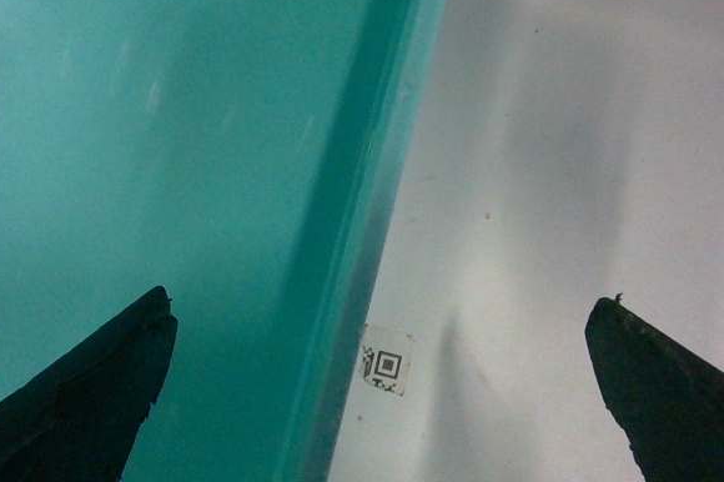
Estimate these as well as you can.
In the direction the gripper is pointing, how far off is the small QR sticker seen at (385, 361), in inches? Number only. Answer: 1.4
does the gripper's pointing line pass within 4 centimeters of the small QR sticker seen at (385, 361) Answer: no
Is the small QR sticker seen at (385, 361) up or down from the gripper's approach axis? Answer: down
